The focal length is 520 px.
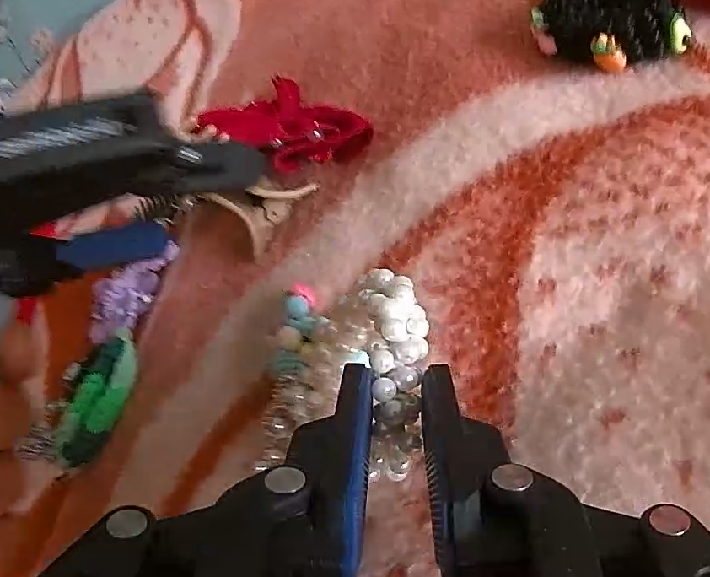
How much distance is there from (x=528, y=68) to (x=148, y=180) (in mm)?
161

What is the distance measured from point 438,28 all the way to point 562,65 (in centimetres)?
8.5

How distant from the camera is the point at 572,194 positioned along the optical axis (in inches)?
6.47

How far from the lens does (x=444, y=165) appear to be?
0.201 metres

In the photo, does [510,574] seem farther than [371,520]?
No

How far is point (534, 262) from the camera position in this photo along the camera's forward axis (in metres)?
0.162

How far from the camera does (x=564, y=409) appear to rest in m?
0.132

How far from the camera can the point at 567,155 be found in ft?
0.564

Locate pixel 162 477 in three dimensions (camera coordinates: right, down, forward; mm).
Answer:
(-80, 79, 196)

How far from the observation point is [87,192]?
14.0cm

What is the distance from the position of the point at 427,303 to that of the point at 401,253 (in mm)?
25

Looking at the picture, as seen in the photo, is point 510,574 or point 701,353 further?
point 701,353

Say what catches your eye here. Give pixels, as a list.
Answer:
- white pearl bead bracelet [391,333]

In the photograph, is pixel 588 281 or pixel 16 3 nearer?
pixel 588 281

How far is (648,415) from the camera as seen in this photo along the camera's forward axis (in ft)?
0.380

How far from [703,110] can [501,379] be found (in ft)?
0.397

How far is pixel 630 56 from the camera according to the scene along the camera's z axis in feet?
0.557

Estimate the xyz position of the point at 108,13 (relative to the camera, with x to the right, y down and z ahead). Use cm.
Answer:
(-29.7, -31.3, 50.0)
